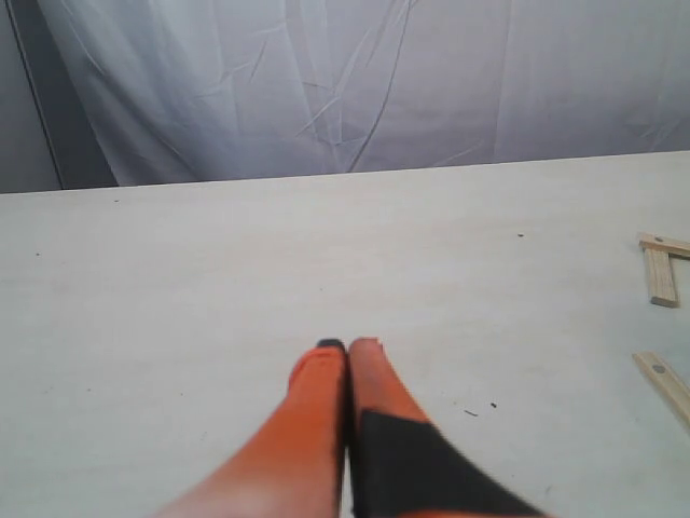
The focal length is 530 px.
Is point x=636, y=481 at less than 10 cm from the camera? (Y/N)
N
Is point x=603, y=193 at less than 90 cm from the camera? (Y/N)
Y
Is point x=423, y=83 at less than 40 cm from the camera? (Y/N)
N
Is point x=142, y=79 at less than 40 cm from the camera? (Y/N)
N
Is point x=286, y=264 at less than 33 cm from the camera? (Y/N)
N
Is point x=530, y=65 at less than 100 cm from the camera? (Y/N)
Y
